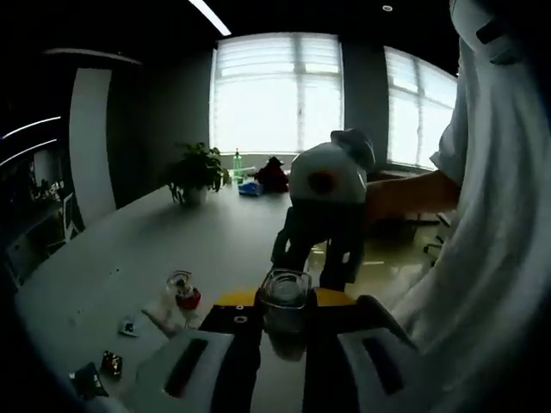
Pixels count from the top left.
Question: Check: point (399, 107) nearer than 400 centimetres to camera? Return a boolean.
Answer: True

Question: Estimate the distance between the camera and point (275, 128). Give it in cm. Don't use digits.
Answer: Two hundred eighteen centimetres

Question: Relative to the camera, is point (429, 165) nearer than point (142, 204)? Return a boolean.
Answer: False

Question: What's the depth of point (286, 75) in this frame, in cm? Don't use digits.
Answer: One hundred ninety-one centimetres

Question: How much is the distance from point (399, 107) to point (142, 204), in cm? Don't use digits.
Answer: Three hundred three centimetres

Question: distance camera point (274, 87)
Give it in cm. Don't use digits.
Answer: One hundred ninety-nine centimetres

Question: How far is it from point (275, 128) over to point (286, 75), in cm? Don't use digits.
Answer: Seventy-six centimetres

Question: What distance is point (401, 94) from the camera at, in cm? Don't use digits.
Answer: One hundred seventy-five centimetres

